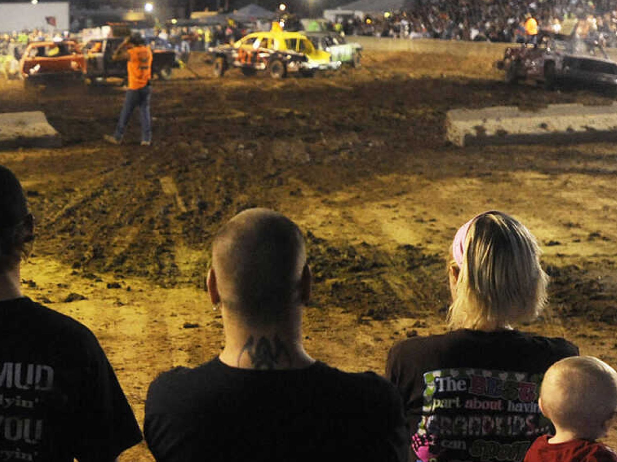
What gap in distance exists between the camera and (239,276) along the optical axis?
2.36 m

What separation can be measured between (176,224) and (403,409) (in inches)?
402

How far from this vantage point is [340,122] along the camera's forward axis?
2258 centimetres

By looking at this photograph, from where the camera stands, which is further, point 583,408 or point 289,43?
point 289,43

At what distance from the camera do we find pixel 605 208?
1401 centimetres

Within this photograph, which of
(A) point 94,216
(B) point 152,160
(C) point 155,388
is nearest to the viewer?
(C) point 155,388

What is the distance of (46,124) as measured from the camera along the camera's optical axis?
19.6 m

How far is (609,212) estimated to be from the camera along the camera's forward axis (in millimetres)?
13794

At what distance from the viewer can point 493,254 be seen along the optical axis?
3.18 metres

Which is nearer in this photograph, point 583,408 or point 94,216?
point 583,408

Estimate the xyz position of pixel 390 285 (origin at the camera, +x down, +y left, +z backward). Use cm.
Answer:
(55, -81, -1020)

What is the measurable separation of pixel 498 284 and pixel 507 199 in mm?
11511

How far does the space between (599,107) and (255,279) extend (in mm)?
19485

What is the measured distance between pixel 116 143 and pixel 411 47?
115 feet

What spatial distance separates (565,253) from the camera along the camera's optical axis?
11684 millimetres

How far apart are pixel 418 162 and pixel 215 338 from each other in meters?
9.56

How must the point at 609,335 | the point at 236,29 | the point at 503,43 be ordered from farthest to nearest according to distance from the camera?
the point at 236,29 > the point at 503,43 > the point at 609,335

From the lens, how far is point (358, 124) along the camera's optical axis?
73.1 feet

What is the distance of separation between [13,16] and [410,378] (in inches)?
3032

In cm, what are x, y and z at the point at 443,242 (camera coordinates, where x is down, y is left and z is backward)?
(14, -155, -1194)

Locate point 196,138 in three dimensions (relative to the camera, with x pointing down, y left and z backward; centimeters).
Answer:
(-185, 222, -1995)

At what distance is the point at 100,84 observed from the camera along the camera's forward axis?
32.8m

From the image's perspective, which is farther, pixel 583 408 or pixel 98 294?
pixel 98 294
